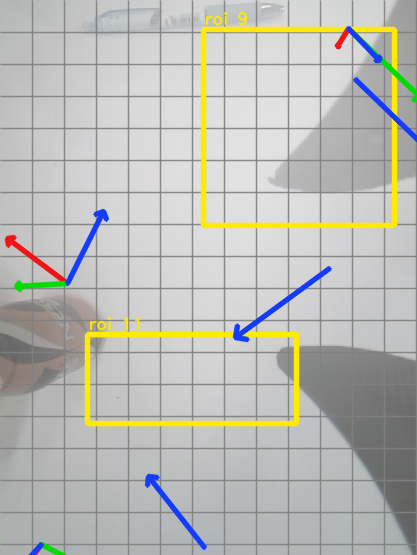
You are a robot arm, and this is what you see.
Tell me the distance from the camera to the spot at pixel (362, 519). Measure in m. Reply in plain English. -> Approximately 0.304 m.
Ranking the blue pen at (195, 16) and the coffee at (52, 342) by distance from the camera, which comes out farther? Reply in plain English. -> Looks like the blue pen.
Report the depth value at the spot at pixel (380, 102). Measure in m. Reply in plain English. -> 0.071 m.
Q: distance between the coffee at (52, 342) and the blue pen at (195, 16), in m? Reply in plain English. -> Close to 0.249 m.
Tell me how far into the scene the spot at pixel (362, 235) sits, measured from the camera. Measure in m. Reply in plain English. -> 0.302 m.
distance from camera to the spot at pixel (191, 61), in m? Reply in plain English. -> Its depth is about 0.321 m.
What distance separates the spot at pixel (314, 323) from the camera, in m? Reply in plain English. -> I'd say 0.308 m.
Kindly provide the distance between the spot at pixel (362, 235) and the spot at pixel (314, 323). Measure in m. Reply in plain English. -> Close to 0.071 m.
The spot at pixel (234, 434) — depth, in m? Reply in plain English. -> Depth: 0.318 m.
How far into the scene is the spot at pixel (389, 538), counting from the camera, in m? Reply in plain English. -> Close to 0.301 m.
